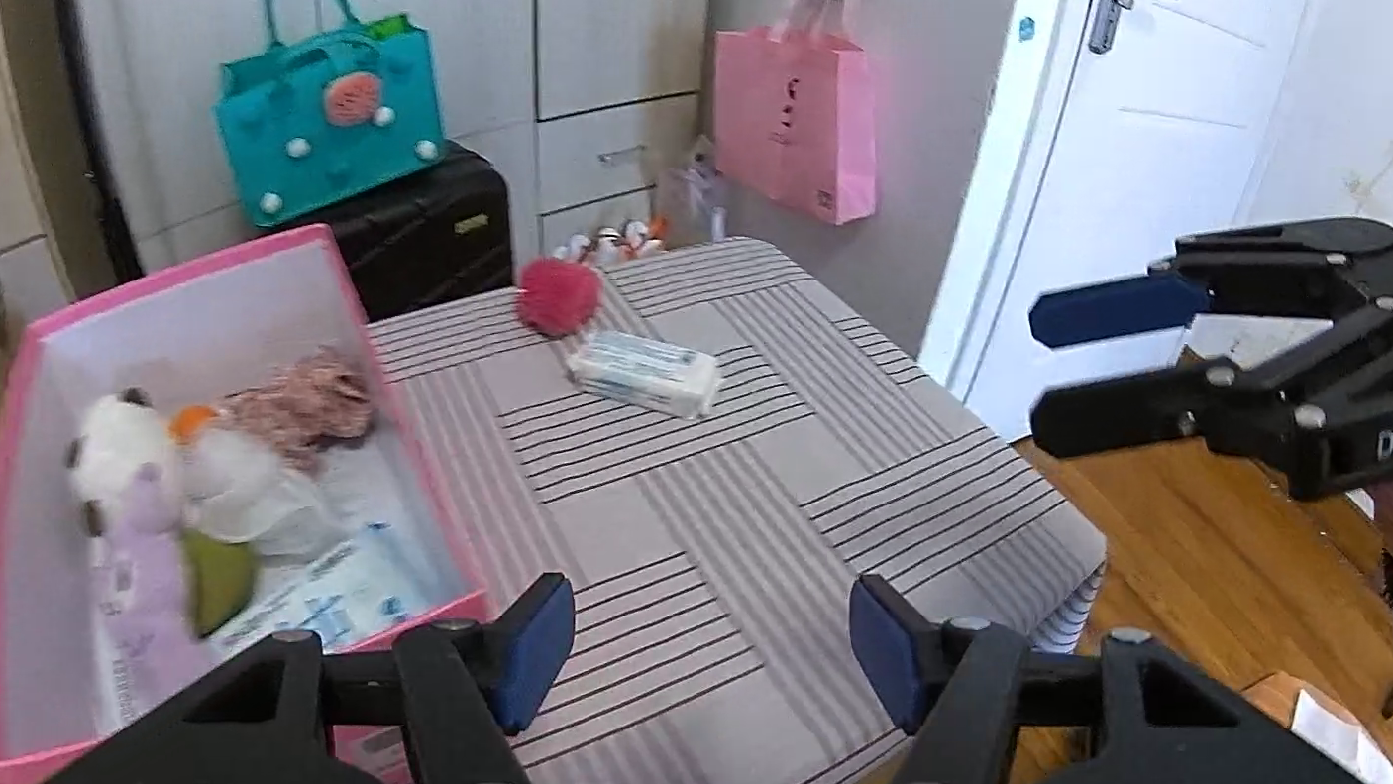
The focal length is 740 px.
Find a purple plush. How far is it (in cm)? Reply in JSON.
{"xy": [142, 577], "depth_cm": 24.5}
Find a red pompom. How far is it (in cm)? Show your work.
Position in the image: (560, 295)
Edge pixels: (519, 292), (597, 306)
Apparent span = sqrt((597 - 519)**2 + (306 - 292)**2) = 79 px
Real span ~ 5.5 cm
Depth = focal length * real span / apparent span = 740 * 5.5 / 79 = 51.5 cm
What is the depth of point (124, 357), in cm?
34.1
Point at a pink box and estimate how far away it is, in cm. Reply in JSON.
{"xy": [196, 331], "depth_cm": 36.4}
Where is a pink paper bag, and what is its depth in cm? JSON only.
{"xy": [797, 98], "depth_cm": 102.3}
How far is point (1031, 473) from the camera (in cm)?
44.2
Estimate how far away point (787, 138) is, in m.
1.06
